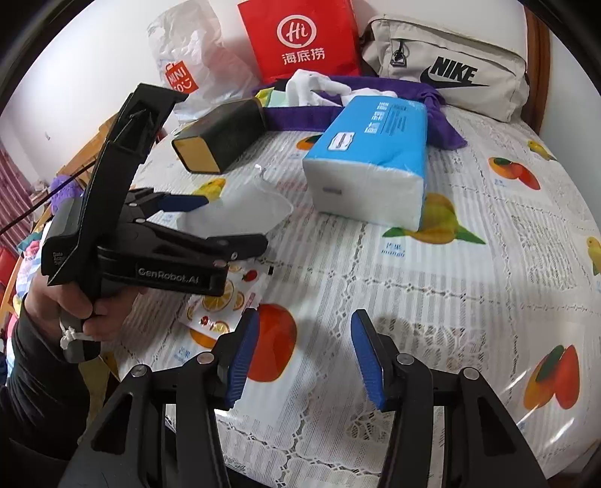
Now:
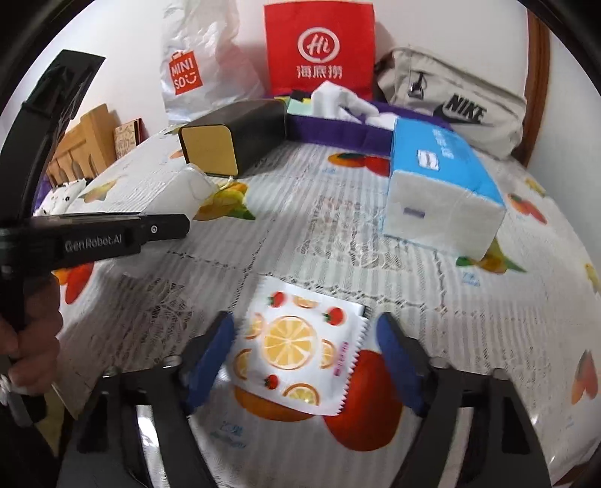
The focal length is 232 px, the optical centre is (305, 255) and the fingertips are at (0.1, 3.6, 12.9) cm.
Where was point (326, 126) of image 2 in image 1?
[296, 114]
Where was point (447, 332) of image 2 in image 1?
[352, 298]
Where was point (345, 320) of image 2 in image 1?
[256, 277]
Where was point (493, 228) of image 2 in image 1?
[414, 198]
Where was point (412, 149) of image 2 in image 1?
[335, 133]
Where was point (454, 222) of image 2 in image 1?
[371, 195]
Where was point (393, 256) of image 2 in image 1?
[317, 231]
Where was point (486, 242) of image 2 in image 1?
[413, 212]
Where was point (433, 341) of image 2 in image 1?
[335, 304]
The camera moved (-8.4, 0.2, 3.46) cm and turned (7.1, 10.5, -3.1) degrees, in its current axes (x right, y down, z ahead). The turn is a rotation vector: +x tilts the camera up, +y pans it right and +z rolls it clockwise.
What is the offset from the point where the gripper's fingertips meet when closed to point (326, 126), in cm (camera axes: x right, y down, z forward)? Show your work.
In image 1: (296, 114)
Lens distortion: noticeable, but triangulation still works here
Corrected for the turn = (296, 114) rotated by (-7.1, -10.5, 3.1) degrees = (261, 147)
Parallax in x = 261 - 326 = -65 px
Pixels from centre = 261 - 305 = -44 px
Depth = (focal length * move right - pixels from centre * move ahead) / parallax = (232 * (-8.4) - (-44) * 3.46) / (-65) = (-1948.8 - (-152.24)) / (-65) = -1796.56 / (-65) = 27.6 cm
Right of the camera ≈ 2.8 cm
Down from the camera ≈ -17.3 cm
Offset = (right, down, depth) - fingertips = (2.8, -17.3, 27.6) - (0.1, 3.6, 12.9) = (2.7, -20.9, 14.7) cm
Between the fingers? no
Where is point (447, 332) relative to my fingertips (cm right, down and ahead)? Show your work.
In image 1: (352, 298)
Lens distortion: too large to triangulate
Estimated depth ≈ 11.2 cm
Right of the camera ≈ 8.4 cm
Down from the camera ≈ 4.6 cm
Offset = (right, down, depth) - fingertips = (8.4, 4.6, 11.2) - (0.1, 3.6, 12.9) = (8.3, 1.0, -1.7) cm
Between the fingers? no
